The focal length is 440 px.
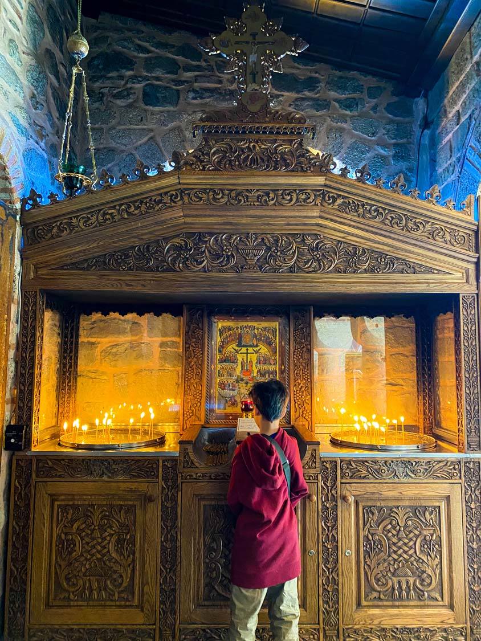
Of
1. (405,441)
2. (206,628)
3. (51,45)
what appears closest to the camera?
(206,628)

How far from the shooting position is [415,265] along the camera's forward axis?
267 centimetres

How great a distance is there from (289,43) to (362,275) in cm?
151

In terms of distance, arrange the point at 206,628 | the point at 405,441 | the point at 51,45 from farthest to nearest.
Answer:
the point at 51,45
the point at 405,441
the point at 206,628

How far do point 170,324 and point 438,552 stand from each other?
2327 mm

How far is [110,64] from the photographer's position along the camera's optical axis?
169 inches

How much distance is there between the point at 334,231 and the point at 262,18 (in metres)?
1.42

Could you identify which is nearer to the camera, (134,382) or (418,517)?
(418,517)

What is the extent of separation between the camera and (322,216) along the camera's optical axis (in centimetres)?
263

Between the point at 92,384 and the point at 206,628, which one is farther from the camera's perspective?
the point at 92,384

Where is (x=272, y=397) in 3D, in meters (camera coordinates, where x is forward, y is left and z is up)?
(2.19, -0.16, -0.38)

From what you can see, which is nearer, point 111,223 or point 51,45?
point 111,223

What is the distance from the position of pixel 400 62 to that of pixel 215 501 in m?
4.04

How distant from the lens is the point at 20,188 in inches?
107

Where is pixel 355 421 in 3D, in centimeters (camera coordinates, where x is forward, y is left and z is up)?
(337, -88, -78)

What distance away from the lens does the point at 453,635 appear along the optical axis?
249 centimetres

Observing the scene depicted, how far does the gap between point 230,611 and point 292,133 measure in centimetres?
273

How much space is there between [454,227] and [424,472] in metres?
1.48

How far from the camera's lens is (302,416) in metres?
3.27

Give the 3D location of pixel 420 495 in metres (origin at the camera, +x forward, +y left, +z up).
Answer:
(2.57, -1.06, -1.03)

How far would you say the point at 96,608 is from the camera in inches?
97.8

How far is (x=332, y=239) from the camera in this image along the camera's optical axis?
2664 mm

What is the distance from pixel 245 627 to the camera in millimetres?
2143
